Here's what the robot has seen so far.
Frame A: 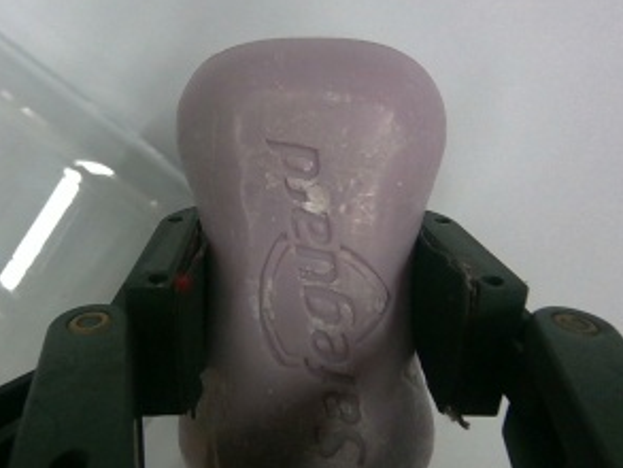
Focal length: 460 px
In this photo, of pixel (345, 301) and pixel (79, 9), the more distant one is pixel (79, 9).
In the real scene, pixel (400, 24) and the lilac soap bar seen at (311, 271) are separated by 4 inches, point to point.
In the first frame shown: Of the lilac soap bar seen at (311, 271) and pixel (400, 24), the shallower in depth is the lilac soap bar seen at (311, 271).
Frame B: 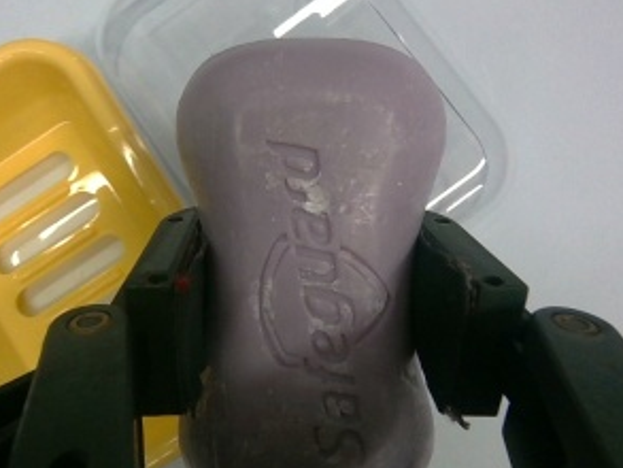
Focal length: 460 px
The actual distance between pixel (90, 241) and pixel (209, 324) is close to 4 inches.
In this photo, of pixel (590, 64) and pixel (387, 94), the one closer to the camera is pixel (387, 94).
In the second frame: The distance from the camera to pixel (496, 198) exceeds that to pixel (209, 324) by 4 inches.
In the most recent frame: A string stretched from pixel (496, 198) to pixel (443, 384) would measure 4 inches.
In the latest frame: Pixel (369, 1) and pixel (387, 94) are 5 inches apart.
